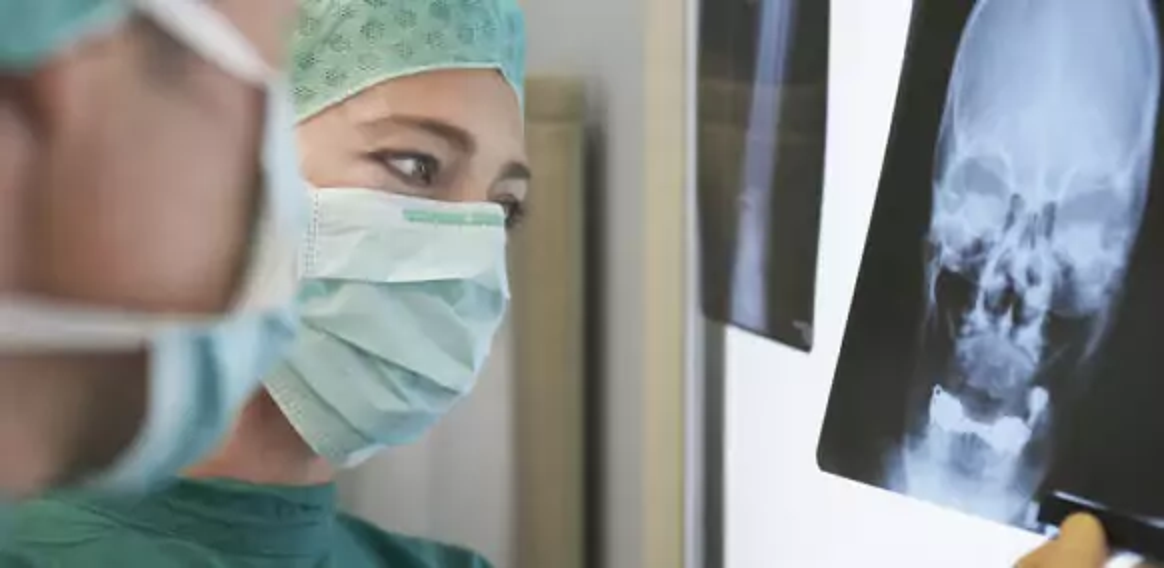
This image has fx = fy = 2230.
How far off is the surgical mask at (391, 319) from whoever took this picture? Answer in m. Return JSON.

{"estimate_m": 0.986}

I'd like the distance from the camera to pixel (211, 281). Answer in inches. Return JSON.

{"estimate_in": 26.6}

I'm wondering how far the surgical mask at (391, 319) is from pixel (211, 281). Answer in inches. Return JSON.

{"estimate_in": 12.3}

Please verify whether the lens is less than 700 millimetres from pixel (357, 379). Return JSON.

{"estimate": false}

